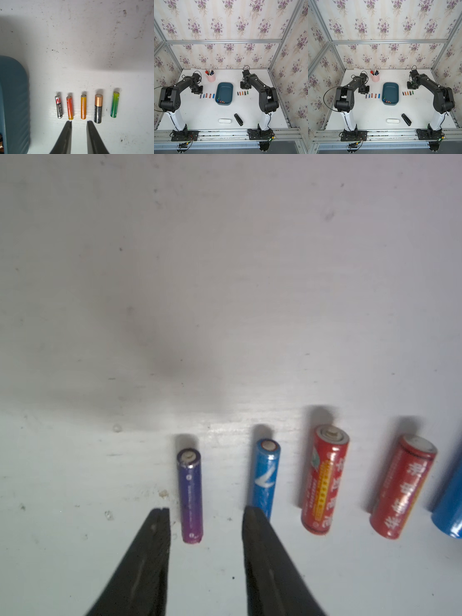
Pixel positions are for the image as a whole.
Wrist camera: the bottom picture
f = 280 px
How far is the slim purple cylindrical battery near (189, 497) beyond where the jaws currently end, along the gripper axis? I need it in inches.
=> 0.7 in.
